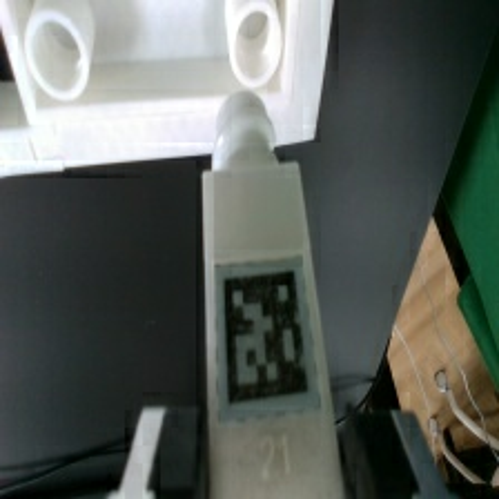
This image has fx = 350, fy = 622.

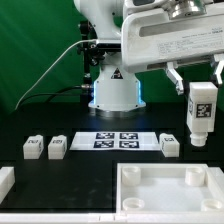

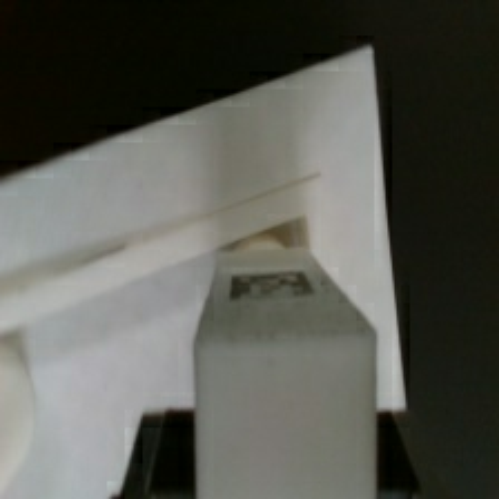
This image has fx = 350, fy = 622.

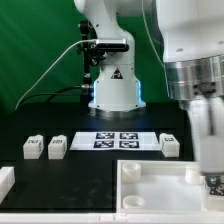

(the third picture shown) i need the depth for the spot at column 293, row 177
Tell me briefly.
Maybe 116 mm.
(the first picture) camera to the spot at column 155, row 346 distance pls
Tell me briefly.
Depth: 382 mm.
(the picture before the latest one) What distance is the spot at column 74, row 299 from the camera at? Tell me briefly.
Looks like 121 mm.
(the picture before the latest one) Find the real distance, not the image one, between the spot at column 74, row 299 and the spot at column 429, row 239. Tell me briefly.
Roughly 137 mm in a straight line.
